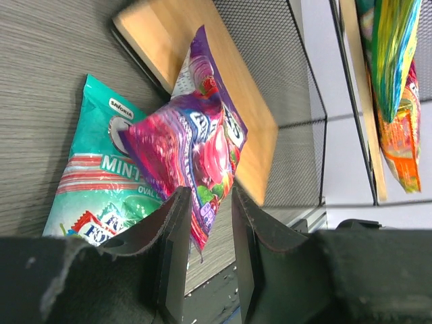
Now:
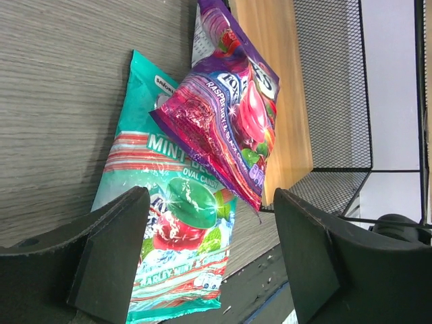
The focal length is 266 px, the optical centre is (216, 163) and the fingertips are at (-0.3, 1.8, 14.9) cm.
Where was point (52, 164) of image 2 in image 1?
[1, 188]
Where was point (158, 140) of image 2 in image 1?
[112, 161]
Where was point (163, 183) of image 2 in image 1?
[118, 202]
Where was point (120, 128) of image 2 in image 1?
[73, 150]
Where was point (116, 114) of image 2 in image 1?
[69, 137]
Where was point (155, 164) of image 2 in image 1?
[109, 184]
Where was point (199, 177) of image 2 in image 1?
[154, 195]
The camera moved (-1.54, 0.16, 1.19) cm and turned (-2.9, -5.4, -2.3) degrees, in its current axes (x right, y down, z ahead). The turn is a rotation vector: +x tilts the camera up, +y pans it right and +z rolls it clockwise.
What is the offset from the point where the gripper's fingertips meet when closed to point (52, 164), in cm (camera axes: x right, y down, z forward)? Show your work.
In image 1: (1, 188)
Lens distortion: small, but the shift is too small to rely on once the turn is undone
Depth ≈ 14.6 cm
Right of the camera = (x − centre x) × depth / focal length = (52 − 216) × 14.6 / 266 = -9.0 cm
Down from the camera = (y − centre y) × depth / focal length = (164 − 163) × 14.6 / 266 = 0.1 cm
Offset = (right, down, depth) − fingertips = (-9.0, 0.1, 14.6) − (-0.3, 1.8, 14.9) = (-8.7, -1.7, -0.3) cm
Would closing now pinch that exact spot? no
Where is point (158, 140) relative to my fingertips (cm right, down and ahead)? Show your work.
In image 1: (112, 161)
Lens distortion: small
Corrected for the turn = (112, 161) rotated by (2.9, 5.4, 2.3) degrees = (140, 144)
Parallax in x = 140 − 158 = -18 px
Pixels from centre = 140 − 216 = -76 px
Depth = (focal length × move right − pixels from centre × move ahead) / parallax = (266 × (-1.54) − (-76) × 1.19) / (-18) = (-409.64 − (-90.44)) / (-18) = -319.2 / (-18) = 17.7 cm
Right of the camera = (x − centre x) × depth / focal length = (158 − 216) × 17.7 / 266 = -3.9 cm
Down from the camera = (y − centre y) × depth / focal length = (140 − 163) × 17.7 / 266 = -1.5 cm
Offset = (right, down, depth) − fingertips = (-3.9, -1.5, 17.7) − (-0.3, 1.8, 14.9) = (-3.6, -3.3, 2.8) cm
Would closing now pinch that exact spot? no
